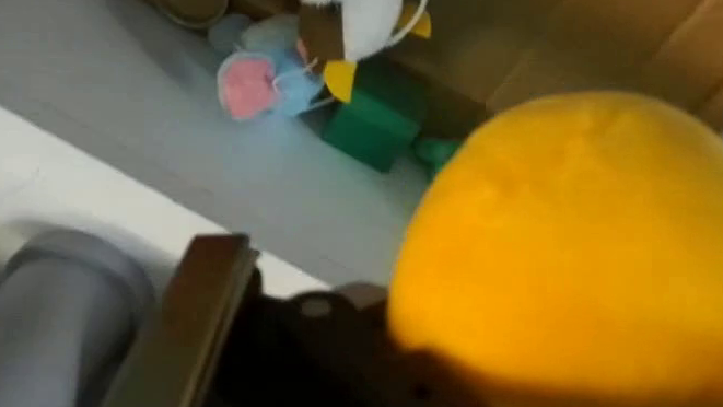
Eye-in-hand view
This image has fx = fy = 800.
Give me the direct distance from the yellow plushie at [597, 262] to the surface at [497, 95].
19.6 centimeters
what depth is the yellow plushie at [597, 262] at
9.8 centimeters
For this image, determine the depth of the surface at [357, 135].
28.5 centimeters
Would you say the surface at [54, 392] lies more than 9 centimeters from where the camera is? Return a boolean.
True
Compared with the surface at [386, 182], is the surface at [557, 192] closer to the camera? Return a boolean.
True
